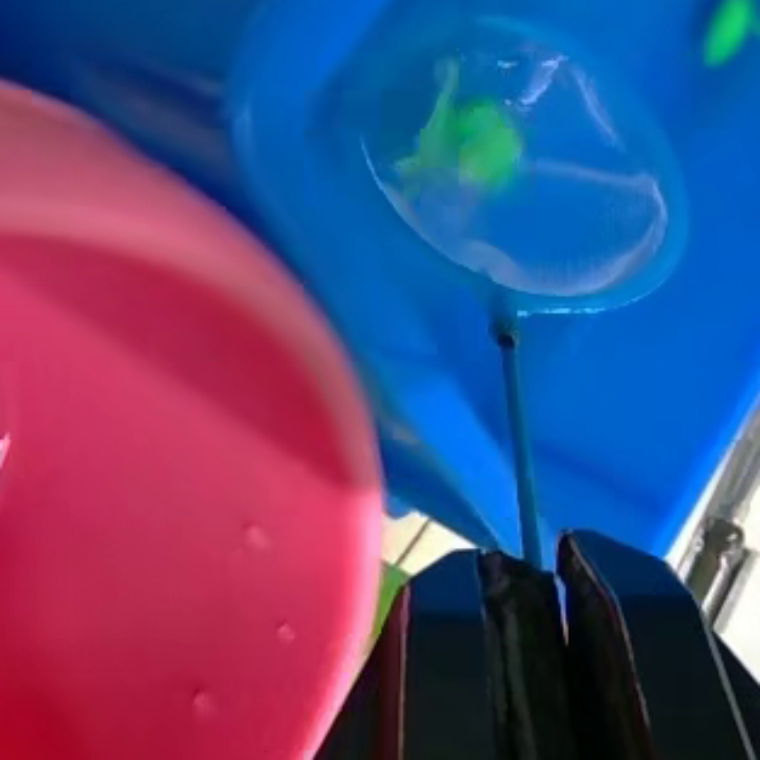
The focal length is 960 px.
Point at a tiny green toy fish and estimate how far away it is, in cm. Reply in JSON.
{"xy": [472, 139], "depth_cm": 18.8}
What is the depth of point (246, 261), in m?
0.10
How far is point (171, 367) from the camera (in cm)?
12.4
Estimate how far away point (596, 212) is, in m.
0.19
